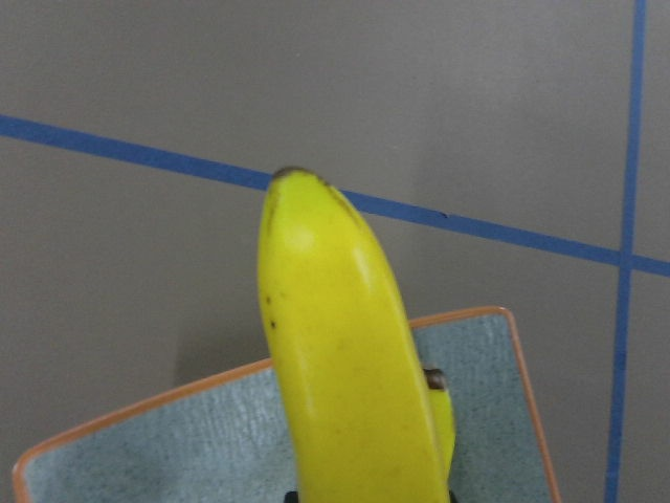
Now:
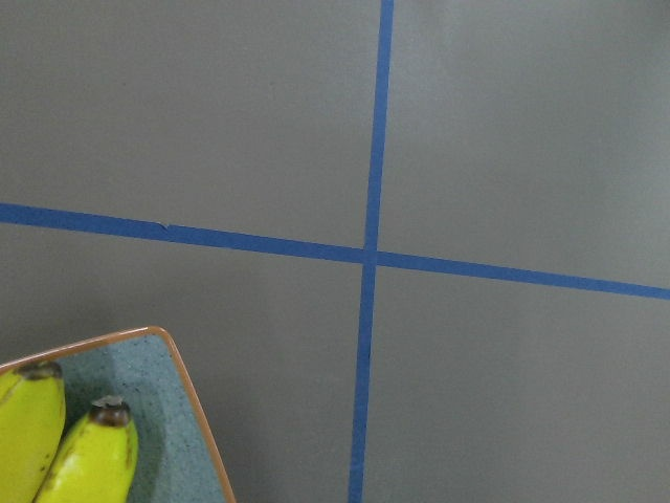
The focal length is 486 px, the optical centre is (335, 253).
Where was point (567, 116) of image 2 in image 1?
out of view
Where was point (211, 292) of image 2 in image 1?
[485, 284]
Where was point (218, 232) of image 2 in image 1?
[492, 225]
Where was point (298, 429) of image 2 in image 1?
[560, 429]
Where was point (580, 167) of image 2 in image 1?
out of view
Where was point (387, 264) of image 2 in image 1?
[641, 269]
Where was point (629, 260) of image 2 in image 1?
out of view
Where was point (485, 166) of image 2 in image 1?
out of view
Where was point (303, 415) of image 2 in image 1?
[563, 416]
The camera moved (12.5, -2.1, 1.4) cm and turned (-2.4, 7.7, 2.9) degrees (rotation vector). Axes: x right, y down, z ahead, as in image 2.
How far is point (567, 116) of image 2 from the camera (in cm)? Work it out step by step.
In image 1: out of view, so can't triangulate
Estimated depth ≈ 41.6 cm
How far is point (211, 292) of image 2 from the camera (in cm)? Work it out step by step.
In image 1: (485, 284)
Lens distortion: small
With the camera's turn undone = (485, 284) rotated by (2.4, -7.7, -2.9) degrees = (417, 257)
Disparity in x = 417 − 211 = 206 px
Pixels from centre = 417 − 335 = 82 px
Depth = (focal length × move right − pixels from centre × move ahead) ÷ disparity = (486 × 12.5 − 82 × 1.4) ÷ 206 = (6075 − 114.8) ÷ 206 = 5960.2 ÷ 206 = 28.9 cm
